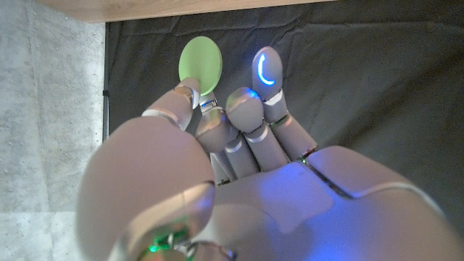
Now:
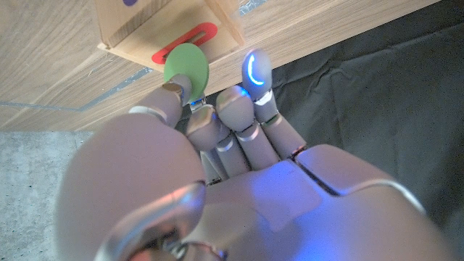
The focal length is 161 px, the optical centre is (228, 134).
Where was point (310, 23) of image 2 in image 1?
out of view
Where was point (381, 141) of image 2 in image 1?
[310, 103]
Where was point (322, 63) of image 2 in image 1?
[292, 19]
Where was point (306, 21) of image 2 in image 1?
out of view
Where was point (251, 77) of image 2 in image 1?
moved
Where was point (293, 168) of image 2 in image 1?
moved
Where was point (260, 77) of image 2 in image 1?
moved
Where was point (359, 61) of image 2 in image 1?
[319, 28]
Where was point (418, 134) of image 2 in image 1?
[335, 105]
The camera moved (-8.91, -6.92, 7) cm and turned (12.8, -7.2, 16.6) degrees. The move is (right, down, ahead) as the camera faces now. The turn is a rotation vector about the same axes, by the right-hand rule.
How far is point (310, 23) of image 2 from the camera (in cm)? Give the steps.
In image 1: out of view, so can't triangulate
Estimated depth ≈ 30.7 cm
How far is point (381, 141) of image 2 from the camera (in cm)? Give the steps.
In image 1: (310, 103)
Lens distortion: small
With the camera's turn undone = (310, 103) rotated by (-12.8, 7.2, -16.6) degrees = (326, 112)
Parallax in x = 326 - 381 = -55 px
Pixels from centre = 326 - 228 = 98 px
Depth = (focal length · move right - pixels from centre · move ahead) / parallax = (161 · (-8.91) - 98 · 7) / (-55) = (-1434.51 - 686) / (-55) = -2120.51 / (-55) = 38.6 cm
